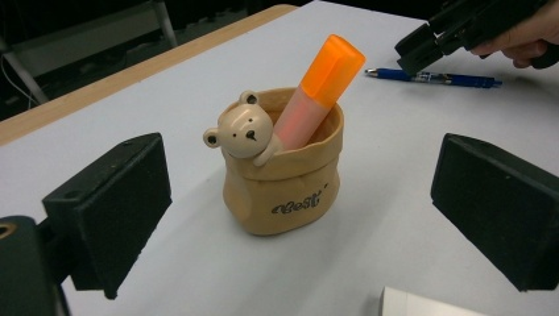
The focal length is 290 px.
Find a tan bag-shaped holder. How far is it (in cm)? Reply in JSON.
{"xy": [280, 194], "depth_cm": 17.3}
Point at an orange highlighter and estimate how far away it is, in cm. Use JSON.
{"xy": [338, 62], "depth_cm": 16.0}
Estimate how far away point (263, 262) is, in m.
0.193
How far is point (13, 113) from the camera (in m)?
1.422
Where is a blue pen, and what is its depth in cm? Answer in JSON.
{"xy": [448, 79], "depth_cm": 32.5}
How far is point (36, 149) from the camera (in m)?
0.295
